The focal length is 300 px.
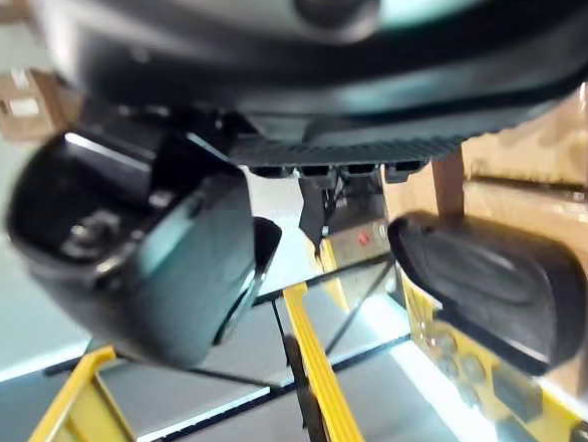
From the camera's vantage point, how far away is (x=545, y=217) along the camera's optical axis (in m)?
0.253

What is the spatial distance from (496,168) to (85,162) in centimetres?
34.4

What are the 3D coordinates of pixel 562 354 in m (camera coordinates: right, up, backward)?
(0.246, -0.122, -0.258)

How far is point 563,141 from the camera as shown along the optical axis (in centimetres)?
22.7

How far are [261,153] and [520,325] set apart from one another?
338 millimetres

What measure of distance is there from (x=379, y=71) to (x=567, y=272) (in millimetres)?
287

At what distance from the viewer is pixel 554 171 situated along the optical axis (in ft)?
0.786

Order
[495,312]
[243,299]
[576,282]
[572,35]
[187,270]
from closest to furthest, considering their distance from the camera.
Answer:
[572,35] < [187,270] < [243,299] < [576,282] < [495,312]

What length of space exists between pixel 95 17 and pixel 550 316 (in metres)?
0.344

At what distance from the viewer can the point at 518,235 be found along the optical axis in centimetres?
27.6

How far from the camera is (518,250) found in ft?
0.862

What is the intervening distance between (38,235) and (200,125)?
0.034 m

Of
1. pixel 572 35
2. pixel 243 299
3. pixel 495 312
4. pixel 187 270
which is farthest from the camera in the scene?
pixel 495 312

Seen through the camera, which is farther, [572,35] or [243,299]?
[243,299]

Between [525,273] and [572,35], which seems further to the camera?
[525,273]

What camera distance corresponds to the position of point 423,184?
396 mm

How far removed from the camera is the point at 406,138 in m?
0.061

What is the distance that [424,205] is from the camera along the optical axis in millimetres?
403

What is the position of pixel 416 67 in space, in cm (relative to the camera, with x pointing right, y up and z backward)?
(1.8, 2.2, -4.5)

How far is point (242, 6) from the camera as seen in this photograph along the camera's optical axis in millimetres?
41

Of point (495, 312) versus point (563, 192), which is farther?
point (495, 312)

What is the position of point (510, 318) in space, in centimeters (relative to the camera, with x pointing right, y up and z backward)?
(22.4, -10.1, -29.7)

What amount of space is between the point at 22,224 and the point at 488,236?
0.351 m
